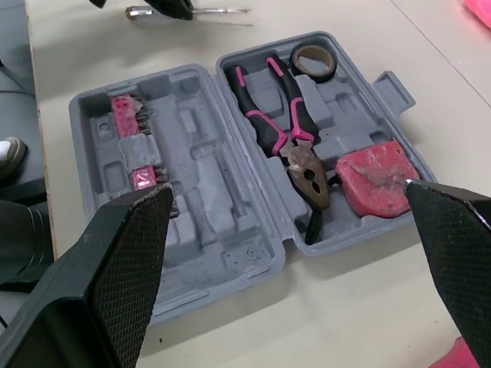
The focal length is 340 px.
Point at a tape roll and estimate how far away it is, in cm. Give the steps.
Pixel: (309, 58)
Endpoints: (290, 64), (336, 64)
Span in pixels = 336 − 290 = 46 px
Physical span ≈ 4.3 cm
Distance from the camera = focal length × physical span ÷ span in pixels = 340 × 4.3 ÷ 46 = 31.8 cm
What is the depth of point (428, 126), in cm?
30.3
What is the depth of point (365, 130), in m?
0.287
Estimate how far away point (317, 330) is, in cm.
22.2
